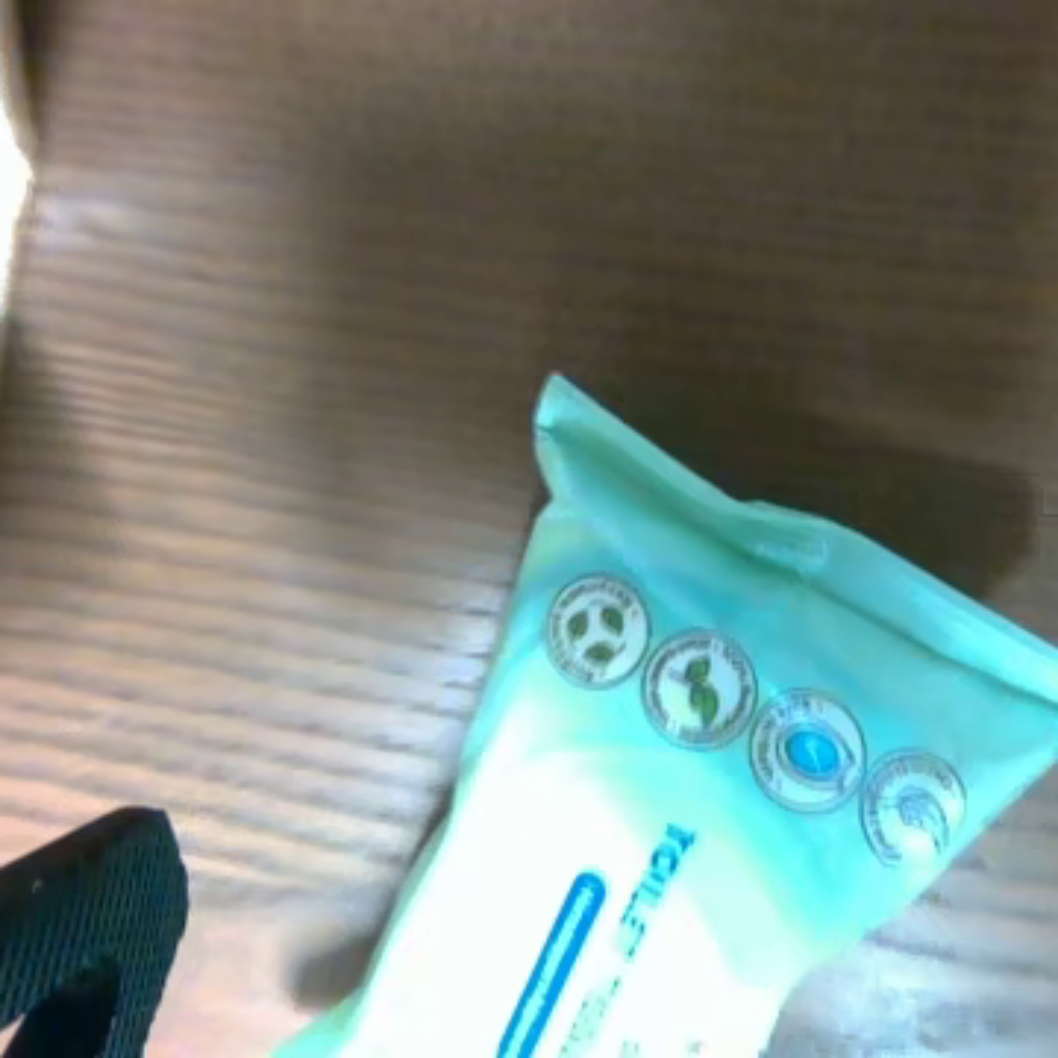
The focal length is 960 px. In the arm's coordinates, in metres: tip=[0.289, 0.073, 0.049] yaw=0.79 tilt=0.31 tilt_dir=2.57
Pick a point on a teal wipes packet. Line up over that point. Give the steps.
Teal wipes packet: at (712, 794)
Where the gripper would land: (635, 769)
Error right in the picture ≈ 0.010 m
Error up in the picture ≈ -0.003 m
Picture right, in the arm's axes = (cos(yaw), sin(yaw)) = (cos(0.79), sin(0.79)) = (0.704, 0.710)
Picture up, in the arm's axes = (-sin(yaw), cos(yaw)) = (-0.710, 0.704)
Move = error right × picture right + error up × picture up = 0.010 × (0.704, 0.710) + (-0.003) × (-0.710, 0.704) = (0.009, 0.005) m
New position = tip + move = (0.289, 0.073) + (0.009, 0.005) = (0.298, 0.078) m
Length of the move = √(0.009² + 0.005²) = 0.010 m
Already lined up (within 0.02 m)? 0.010 < 0.02, so yes
